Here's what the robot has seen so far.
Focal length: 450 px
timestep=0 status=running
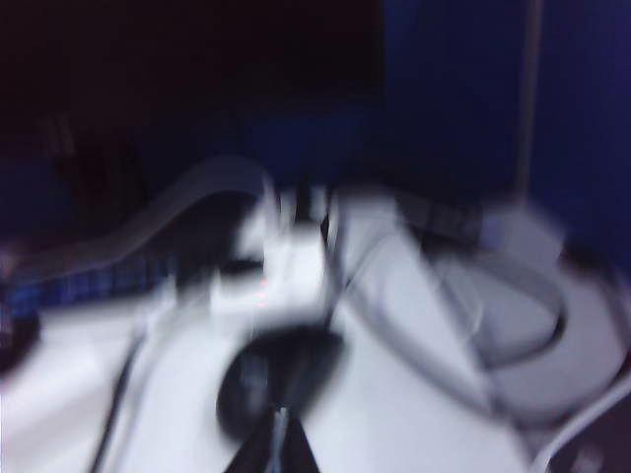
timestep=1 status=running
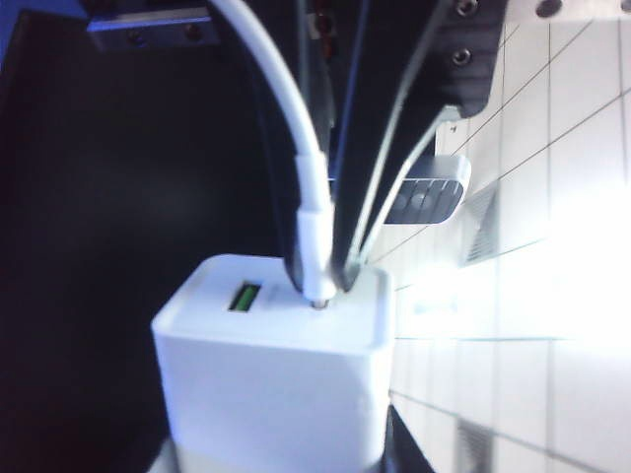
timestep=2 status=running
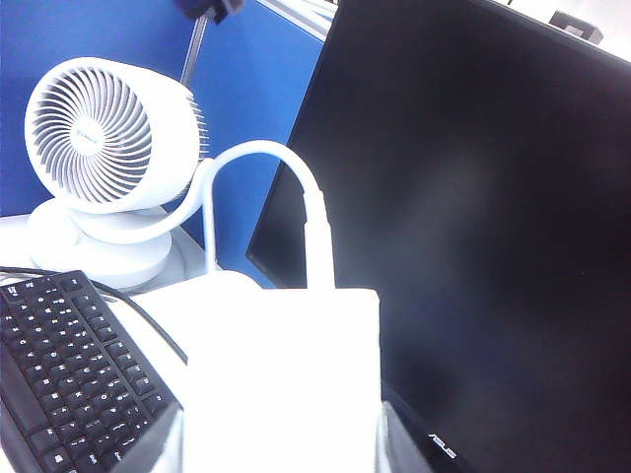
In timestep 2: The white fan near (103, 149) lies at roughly 22 inches from the camera.
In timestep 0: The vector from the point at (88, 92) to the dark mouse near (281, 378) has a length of 12 inches.
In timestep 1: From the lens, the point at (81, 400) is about 15 inches away.
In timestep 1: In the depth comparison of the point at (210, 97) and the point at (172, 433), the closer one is the point at (172, 433).
